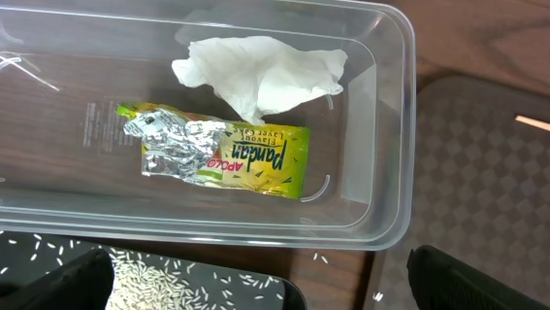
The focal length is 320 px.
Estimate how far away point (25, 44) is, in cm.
25.0
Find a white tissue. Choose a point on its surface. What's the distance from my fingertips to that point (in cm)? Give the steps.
Where the fingertips would meet: pixel (258, 264), depth ≈ 9.5 cm
White tissue: pixel (266, 77), depth ≈ 20.7 cm
Forward = object depth - fingertip depth = 20.7 - 9.5 = 11.2 cm
Right of the fingertips ≈ 0.4 cm
Down from the fingertips ≈ -8.3 cm
Total distance = sqrt(forward^2 + right^2 + down^2) = sqrt(11.2^2 + 0.4^2 + (-8.3)^2) = 13.9 cm
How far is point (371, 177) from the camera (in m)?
0.188
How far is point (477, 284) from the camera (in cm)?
6.8
